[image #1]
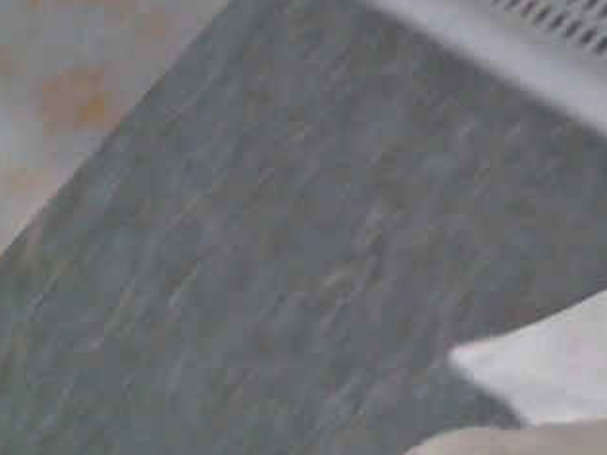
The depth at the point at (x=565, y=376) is 11.6 inches.
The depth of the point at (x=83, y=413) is 19.0 inches.
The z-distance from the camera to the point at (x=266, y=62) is 18.7 inches.
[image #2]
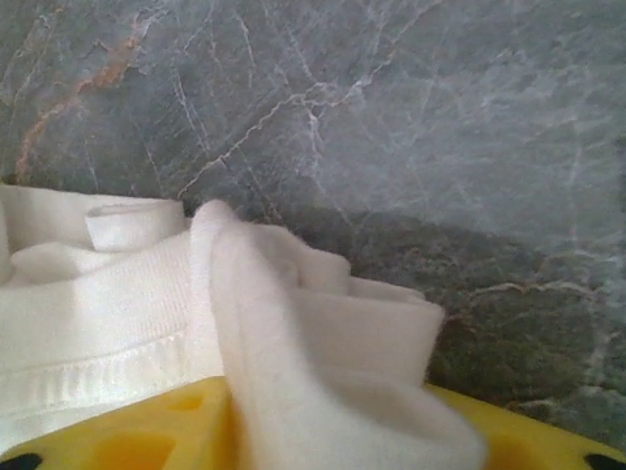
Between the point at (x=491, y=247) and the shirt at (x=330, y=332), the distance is 1.2 inches.
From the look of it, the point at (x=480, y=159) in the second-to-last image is 14.3 inches from the camera.
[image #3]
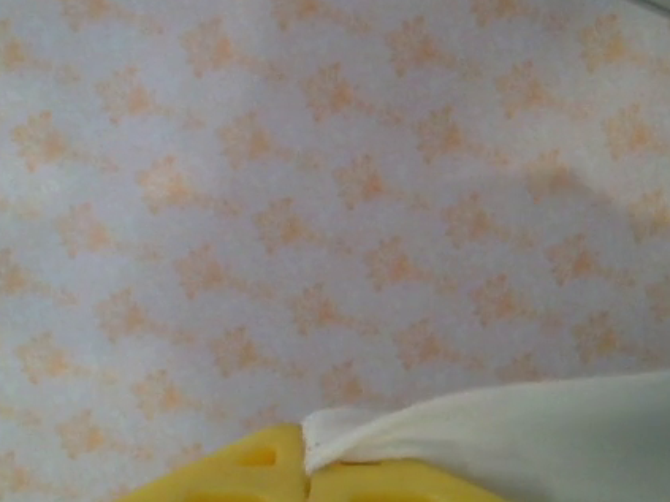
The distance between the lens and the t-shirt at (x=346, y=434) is 3.4 inches.
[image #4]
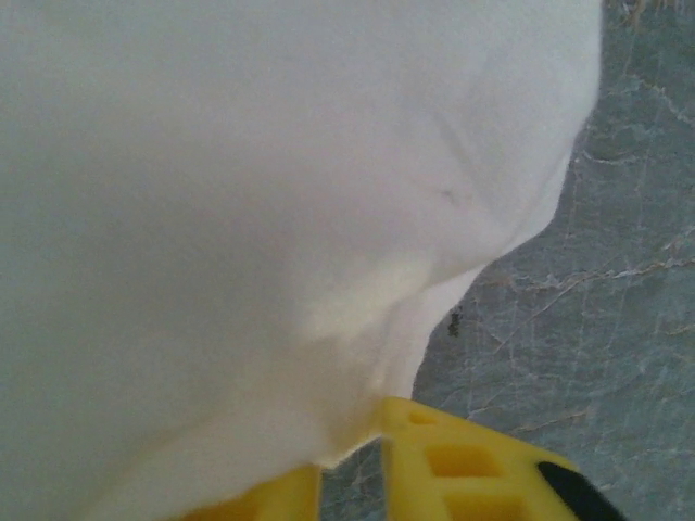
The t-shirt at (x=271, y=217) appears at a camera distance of 2.8 inches.
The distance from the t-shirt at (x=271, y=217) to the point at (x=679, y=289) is 5.1 inches.
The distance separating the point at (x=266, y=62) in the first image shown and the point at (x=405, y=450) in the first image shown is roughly 9.9 inches.
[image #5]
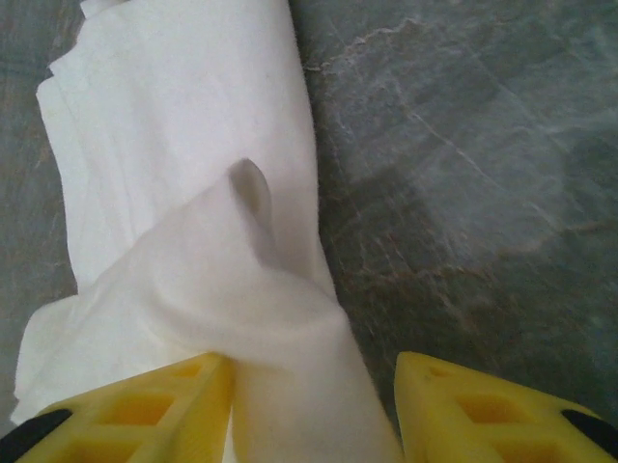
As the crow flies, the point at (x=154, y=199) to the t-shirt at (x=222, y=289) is 3.4 inches.
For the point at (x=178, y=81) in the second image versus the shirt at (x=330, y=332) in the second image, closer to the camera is the shirt at (x=330, y=332) in the second image.
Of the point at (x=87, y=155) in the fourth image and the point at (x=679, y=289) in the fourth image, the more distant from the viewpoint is the point at (x=679, y=289) in the fourth image.
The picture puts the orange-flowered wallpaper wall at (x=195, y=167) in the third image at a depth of 23.8 inches.
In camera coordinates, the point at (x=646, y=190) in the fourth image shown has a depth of 4.4 inches.
